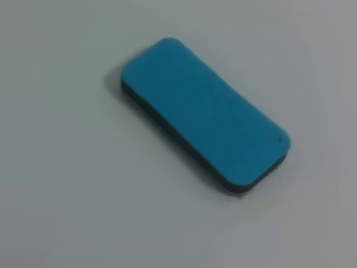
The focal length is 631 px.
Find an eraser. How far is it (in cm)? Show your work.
Position in the image: (205, 114)
Edges: (141, 52), (268, 172)
Size in the image = √((268 − 141)² + (172 − 52)²) = 175 px
Physical size ≈ 11.0 cm
Depth = focal length × physical size / size in the image = 631 × 11.0 / 175 = 39.7 cm
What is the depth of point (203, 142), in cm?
37.0
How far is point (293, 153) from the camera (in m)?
0.385
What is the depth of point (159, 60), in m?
0.404
